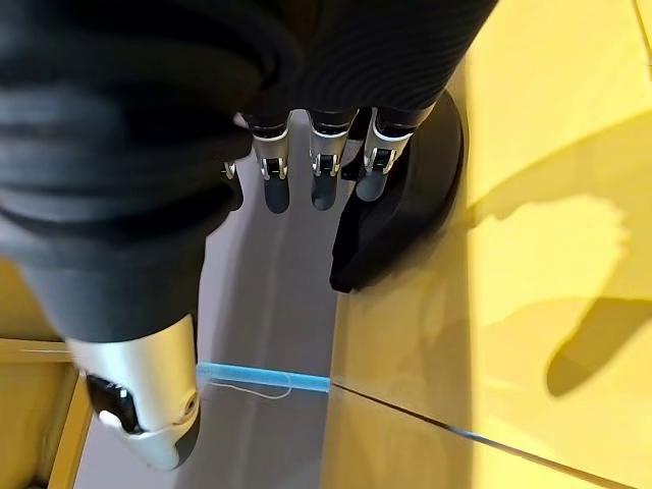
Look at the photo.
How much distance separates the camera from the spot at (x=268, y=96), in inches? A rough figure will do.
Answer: 3 in.
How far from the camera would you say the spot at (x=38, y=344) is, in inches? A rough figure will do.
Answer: 16 in.
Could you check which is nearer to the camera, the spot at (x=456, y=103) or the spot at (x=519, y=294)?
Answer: The spot at (x=519, y=294).
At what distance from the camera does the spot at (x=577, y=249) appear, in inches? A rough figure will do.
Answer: 6 in.
